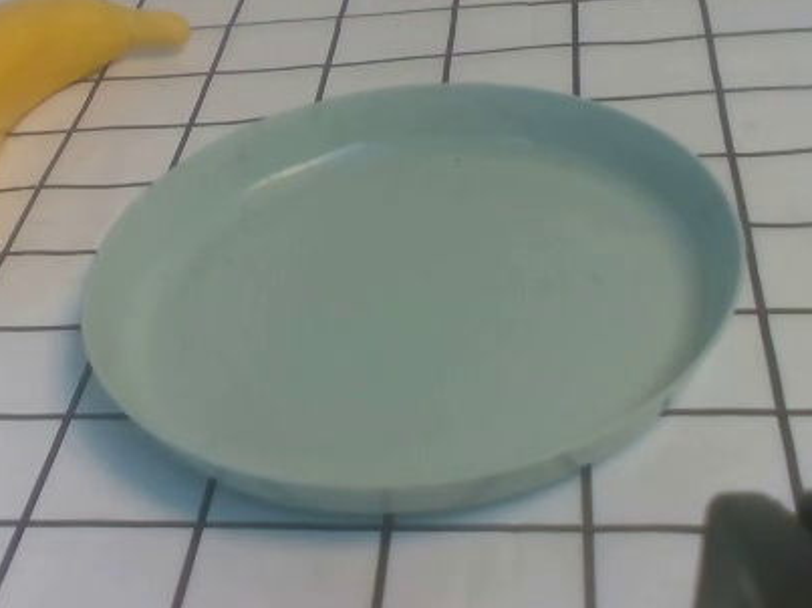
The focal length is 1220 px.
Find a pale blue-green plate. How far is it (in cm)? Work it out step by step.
Pixel: (418, 298)
Edge pixels: (87, 346), (739, 253)
Size in the image = sqrt((739 - 87)^2 + (346 - 253)^2) = 659 px
Actual size: about 18.6 cm
Depth = focal length * actual size / size in the image = 1220 * 18.6 / 659 = 34.4 cm
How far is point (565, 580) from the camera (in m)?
0.28
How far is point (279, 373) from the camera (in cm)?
35.1
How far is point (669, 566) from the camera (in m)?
0.28
